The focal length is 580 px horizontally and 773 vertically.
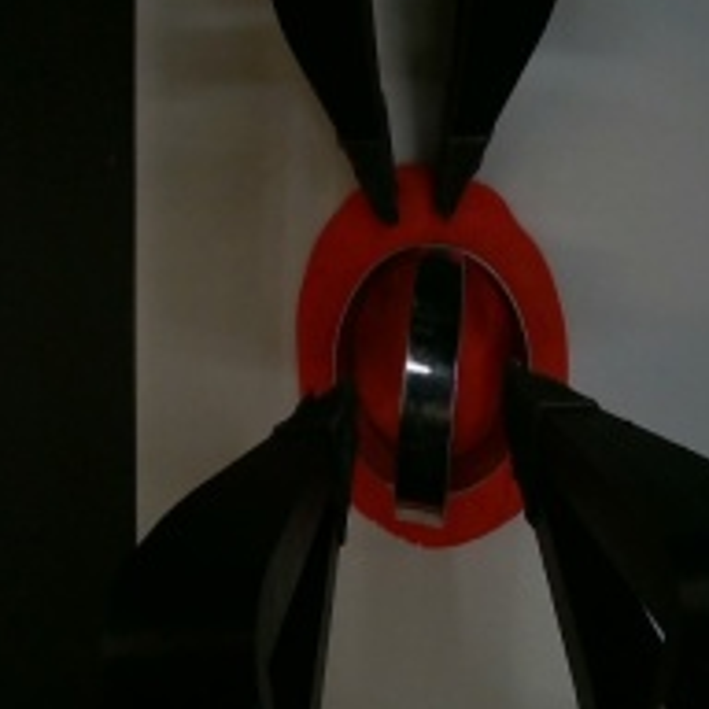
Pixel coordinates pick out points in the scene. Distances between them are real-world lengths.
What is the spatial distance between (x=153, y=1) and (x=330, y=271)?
3.75 inches

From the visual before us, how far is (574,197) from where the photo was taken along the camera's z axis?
0.618 ft

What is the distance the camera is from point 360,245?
17.8 cm

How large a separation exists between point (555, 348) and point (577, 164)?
0.168 feet

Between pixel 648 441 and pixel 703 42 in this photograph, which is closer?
pixel 648 441

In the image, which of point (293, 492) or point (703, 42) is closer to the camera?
point (293, 492)

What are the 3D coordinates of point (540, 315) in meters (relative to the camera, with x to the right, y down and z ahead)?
(0.056, -0.009, 0.170)

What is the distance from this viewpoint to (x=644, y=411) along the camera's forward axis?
19.4 centimetres

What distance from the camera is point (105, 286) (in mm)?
212

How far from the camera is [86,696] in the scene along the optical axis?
23.3 centimetres

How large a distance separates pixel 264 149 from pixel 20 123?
0.087 metres

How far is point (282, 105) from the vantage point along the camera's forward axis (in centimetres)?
19.7

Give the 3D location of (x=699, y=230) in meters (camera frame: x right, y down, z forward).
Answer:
(0.116, -0.031, 0.184)

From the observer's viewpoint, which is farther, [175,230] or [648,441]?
[175,230]

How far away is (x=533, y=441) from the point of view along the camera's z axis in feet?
0.394

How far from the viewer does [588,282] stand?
19.1 centimetres

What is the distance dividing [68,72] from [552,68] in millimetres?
166

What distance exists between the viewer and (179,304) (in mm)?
210

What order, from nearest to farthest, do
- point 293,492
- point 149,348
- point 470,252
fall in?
point 293,492 < point 470,252 < point 149,348

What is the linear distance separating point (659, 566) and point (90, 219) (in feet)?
0.654

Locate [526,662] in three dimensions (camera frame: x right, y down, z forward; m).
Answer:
(0.063, 0.085, 0.210)

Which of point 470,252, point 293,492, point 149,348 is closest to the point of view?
point 293,492

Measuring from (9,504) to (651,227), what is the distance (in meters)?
0.244
